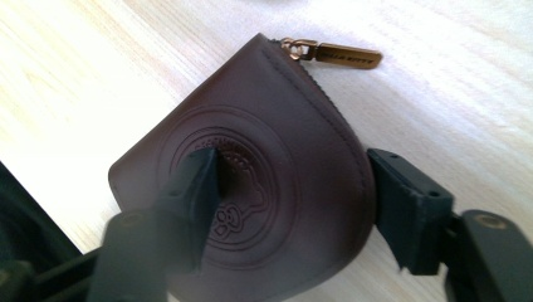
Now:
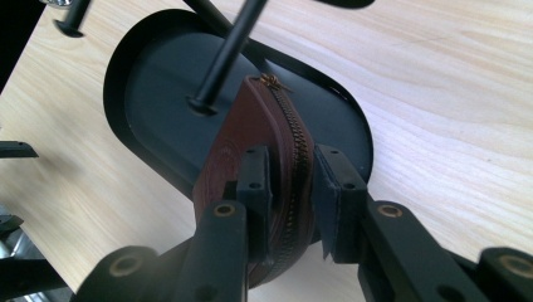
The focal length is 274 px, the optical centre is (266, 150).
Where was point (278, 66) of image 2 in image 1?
out of view
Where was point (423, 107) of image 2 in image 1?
out of view
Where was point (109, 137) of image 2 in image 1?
out of view
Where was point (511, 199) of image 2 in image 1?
out of view
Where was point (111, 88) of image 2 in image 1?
out of view
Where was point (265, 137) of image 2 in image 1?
moved
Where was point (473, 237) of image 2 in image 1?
out of view
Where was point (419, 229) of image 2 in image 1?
on the gripper
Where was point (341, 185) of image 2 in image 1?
on the gripper
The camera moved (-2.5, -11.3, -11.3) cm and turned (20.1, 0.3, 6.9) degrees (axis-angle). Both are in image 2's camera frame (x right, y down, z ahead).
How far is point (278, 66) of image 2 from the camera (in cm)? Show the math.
In image 1: out of view, so can't triangulate
Depth by eye ≈ 26.0 cm
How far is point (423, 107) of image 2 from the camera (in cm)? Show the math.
In image 1: out of view, so can't triangulate
Depth by eye ≈ 21.9 cm
